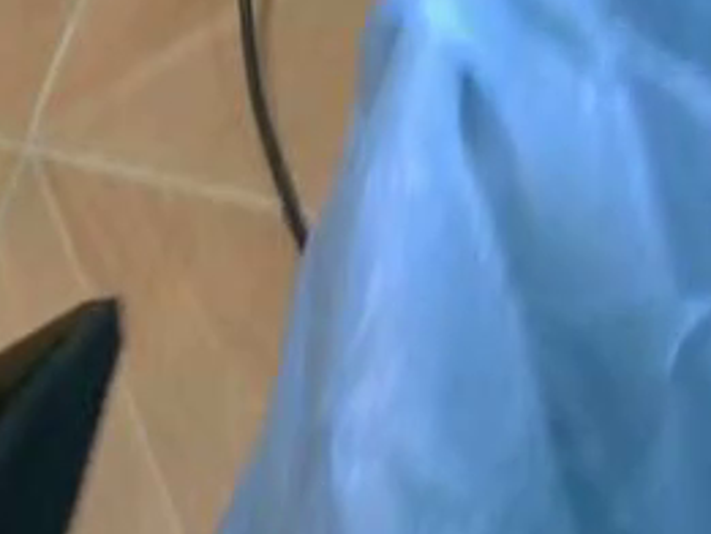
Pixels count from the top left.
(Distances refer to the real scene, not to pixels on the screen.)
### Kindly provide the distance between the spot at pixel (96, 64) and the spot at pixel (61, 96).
22 millimetres

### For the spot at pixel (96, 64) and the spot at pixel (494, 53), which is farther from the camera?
the spot at pixel (96, 64)

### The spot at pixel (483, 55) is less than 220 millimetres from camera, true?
yes

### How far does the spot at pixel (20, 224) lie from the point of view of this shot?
410 millimetres

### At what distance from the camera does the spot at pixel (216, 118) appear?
427 millimetres

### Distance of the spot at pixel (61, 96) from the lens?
438 millimetres

